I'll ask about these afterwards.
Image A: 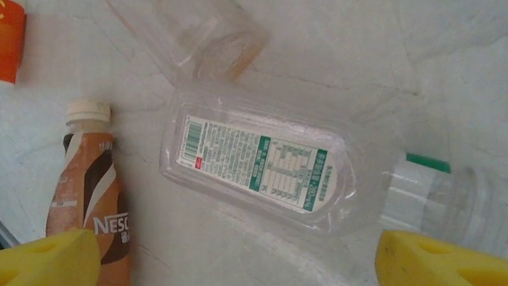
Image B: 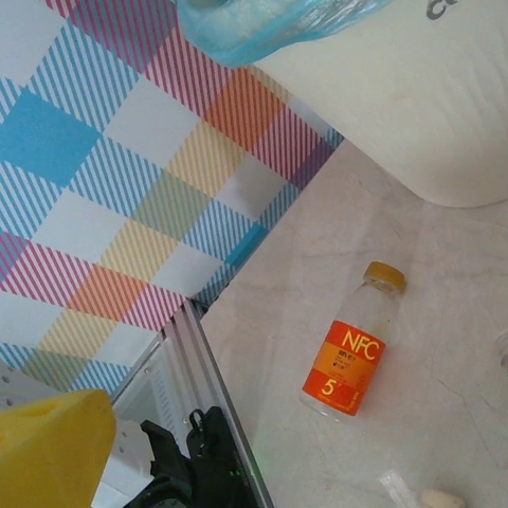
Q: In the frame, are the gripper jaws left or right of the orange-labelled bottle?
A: Left
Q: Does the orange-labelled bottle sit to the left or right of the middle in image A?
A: Left
